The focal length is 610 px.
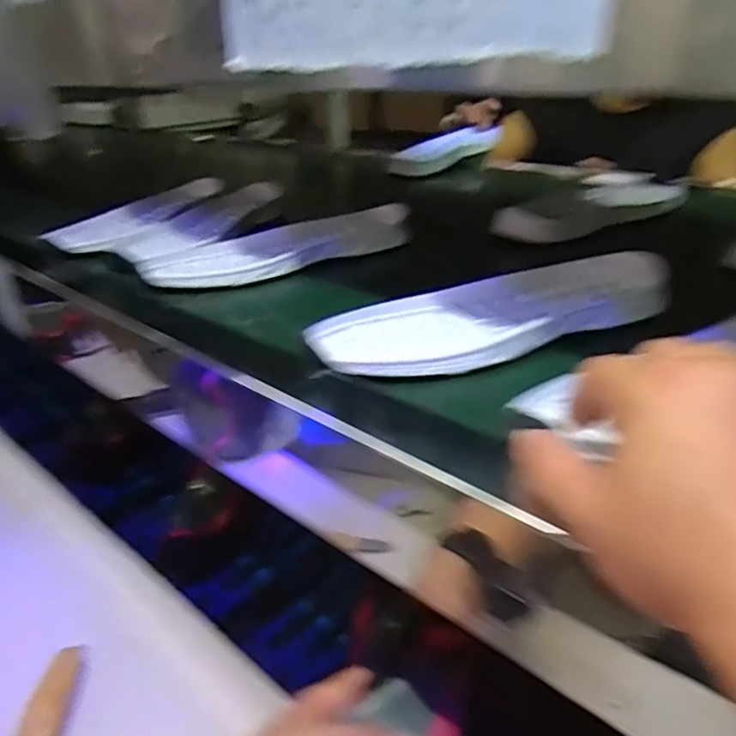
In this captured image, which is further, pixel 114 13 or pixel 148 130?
pixel 148 130

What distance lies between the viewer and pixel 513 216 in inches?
25.09

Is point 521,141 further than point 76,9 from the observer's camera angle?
Yes

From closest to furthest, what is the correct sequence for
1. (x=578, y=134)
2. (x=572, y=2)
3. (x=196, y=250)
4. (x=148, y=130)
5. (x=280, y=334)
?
(x=572, y=2) < (x=280, y=334) < (x=196, y=250) < (x=578, y=134) < (x=148, y=130)

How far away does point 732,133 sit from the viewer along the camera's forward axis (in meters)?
1.319

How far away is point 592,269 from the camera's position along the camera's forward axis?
1.559ft

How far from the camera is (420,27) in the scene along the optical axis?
0.322 m

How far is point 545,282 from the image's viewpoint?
474 millimetres

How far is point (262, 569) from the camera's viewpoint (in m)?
0.725

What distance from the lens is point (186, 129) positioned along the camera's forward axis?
2470 millimetres

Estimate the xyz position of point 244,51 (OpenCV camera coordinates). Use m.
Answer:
(-0.087, -0.221, 0.423)

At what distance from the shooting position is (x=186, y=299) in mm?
548

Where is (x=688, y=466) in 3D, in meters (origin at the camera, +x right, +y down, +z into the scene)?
(0.104, 0.032, 0.197)

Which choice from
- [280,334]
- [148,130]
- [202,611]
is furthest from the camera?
[148,130]

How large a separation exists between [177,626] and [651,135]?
141.2 centimetres

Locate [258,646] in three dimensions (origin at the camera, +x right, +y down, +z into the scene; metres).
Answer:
(-0.119, 0.304, 0.661)

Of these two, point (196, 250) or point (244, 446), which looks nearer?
point (196, 250)

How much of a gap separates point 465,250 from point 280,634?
1.512ft

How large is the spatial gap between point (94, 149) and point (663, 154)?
176.4cm

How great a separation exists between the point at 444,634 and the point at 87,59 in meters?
1.054

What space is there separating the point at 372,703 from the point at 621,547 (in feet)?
0.793

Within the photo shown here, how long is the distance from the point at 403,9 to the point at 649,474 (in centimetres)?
26.9

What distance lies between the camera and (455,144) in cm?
101.0
